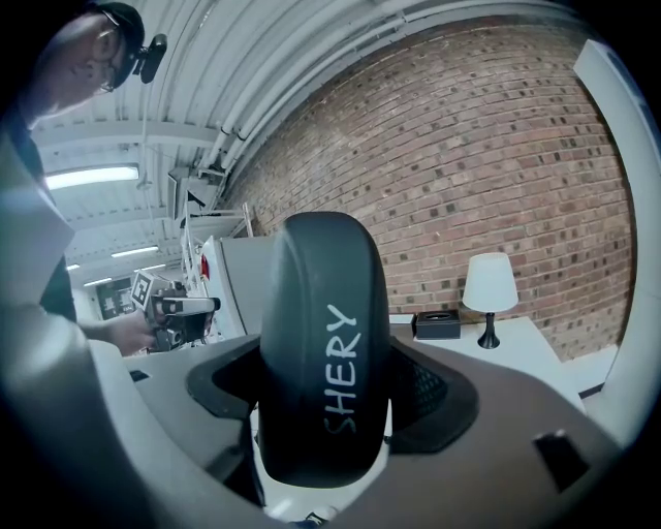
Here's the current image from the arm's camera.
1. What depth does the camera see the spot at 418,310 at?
76.7 centimeters
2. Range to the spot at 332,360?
6.5 centimeters
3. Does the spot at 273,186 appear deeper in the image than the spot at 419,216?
yes
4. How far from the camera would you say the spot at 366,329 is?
6.9 centimeters
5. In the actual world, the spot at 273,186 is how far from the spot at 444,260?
144.8 centimeters
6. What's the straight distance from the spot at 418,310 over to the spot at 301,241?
89.3 centimeters
